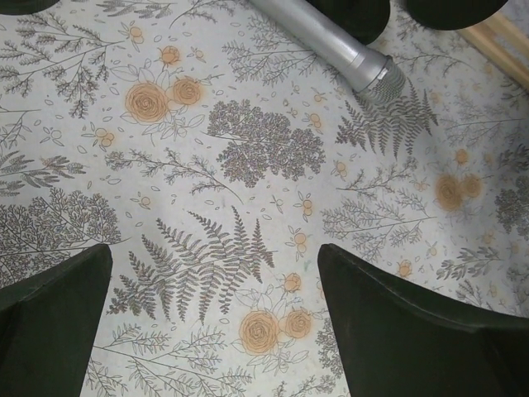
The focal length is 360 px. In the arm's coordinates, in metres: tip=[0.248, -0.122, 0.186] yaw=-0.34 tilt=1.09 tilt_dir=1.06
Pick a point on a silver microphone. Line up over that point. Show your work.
Silver microphone: pixel (337, 45)
Going straight down, the gripper lands at: (158, 258)
Error right in the image ≈ 0.172 m
Error up in the image ≈ 0.221 m
Image right, in the arm's axes = (cos(yaw), sin(yaw)) = (cos(-0.34), sin(-0.34)) = (0.943, -0.333)
Image up, in the arm's axes = (-sin(yaw), cos(yaw)) = (0.333, 0.943)
Move = error right × image right + error up × image up = 0.172 × (0.943, -0.333) + 0.221 × (0.333, 0.943) = (0.236, 0.151) m
New position = tip + move = (0.248, -0.122) + (0.236, 0.151) = (0.484, 0.029) m
Distance to move = √(0.236² + 0.151²) = 0.280 m
Lined up before moving (within 0.02 m)? 0.280 ≥ 0.02, so no
